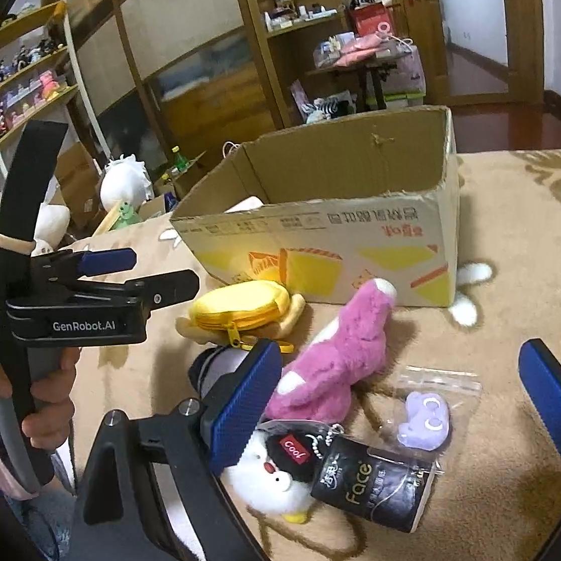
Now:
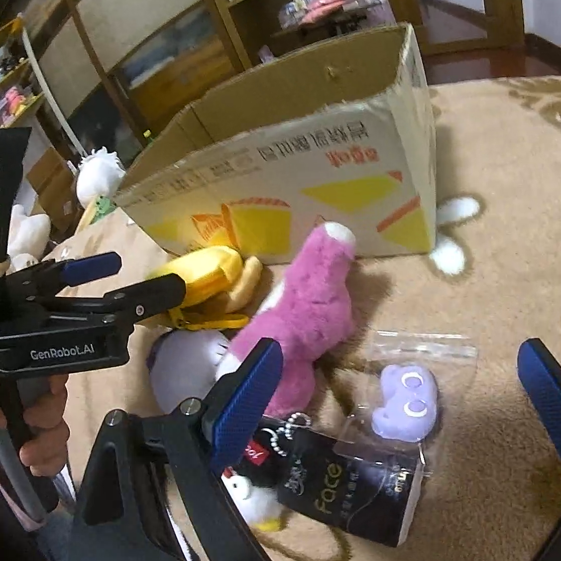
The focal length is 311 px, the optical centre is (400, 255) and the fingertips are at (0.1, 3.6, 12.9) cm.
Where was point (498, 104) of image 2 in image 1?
[515, 178]
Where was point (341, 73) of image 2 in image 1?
[385, 142]
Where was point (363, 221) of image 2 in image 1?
[401, 279]
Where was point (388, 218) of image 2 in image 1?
[421, 278]
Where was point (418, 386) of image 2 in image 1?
[436, 408]
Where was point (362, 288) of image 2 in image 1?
[392, 330]
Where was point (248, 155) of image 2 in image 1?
[317, 217]
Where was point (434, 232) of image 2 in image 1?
[454, 290]
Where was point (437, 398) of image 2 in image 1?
[449, 419]
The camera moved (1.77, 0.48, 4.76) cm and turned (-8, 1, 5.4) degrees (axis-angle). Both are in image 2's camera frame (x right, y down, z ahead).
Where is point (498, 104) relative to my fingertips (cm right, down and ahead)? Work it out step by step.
Match in image 1: (515, 178)
Lens distortion: too large to triangulate
Depth ≈ 28.5 cm
Right of the camera ≈ 10.2 cm
Down from the camera ≈ -15.7 cm
Offset = (right, down, depth) - fingertips = (10.2, -15.7, 28.5) - (0.1, 3.6, 12.9) = (10.1, -19.3, 15.6) cm
Is that point where the fingertips would close? no
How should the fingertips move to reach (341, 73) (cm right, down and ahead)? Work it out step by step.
Match in image 1: (385, 142)
Lens distortion: too large to triangulate
Depth ≈ 22.8 cm
Right of the camera ≈ -5.0 cm
Down from the camera ≈ -15.5 cm
Offset = (right, down, depth) - fingertips = (-5.0, -15.5, 22.8) - (0.1, 3.6, 12.9) = (-5.1, -19.1, 9.9) cm
Is that point where the fingertips would close? no
